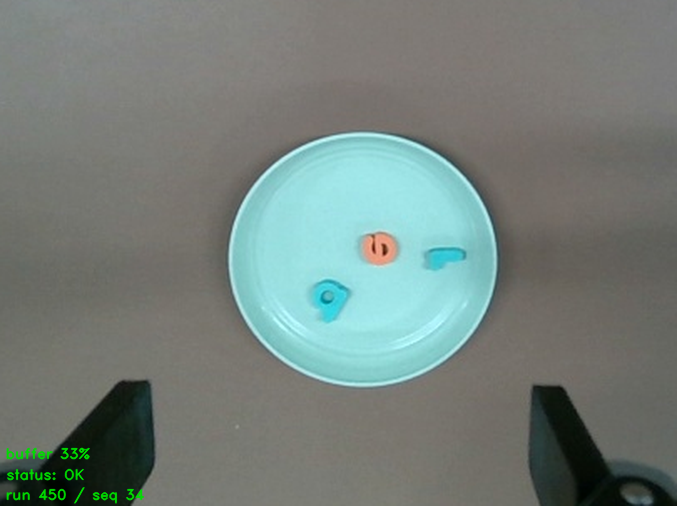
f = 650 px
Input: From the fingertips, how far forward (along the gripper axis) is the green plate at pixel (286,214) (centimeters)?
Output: approximately 33 cm
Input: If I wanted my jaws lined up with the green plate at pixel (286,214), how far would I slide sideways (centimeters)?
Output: left 6 cm
